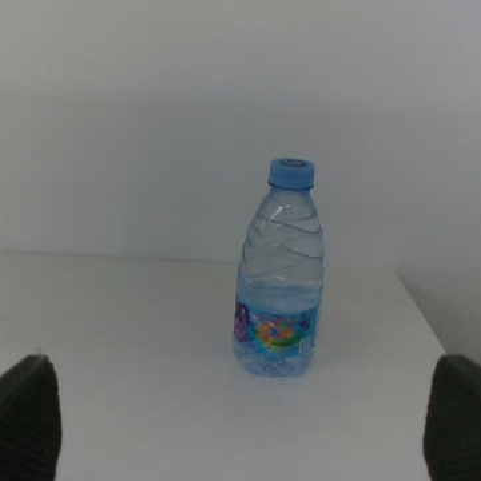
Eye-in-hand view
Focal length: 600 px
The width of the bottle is 0.06 metres.
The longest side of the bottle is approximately 0.17 metres.
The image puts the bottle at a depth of 0.44 metres.
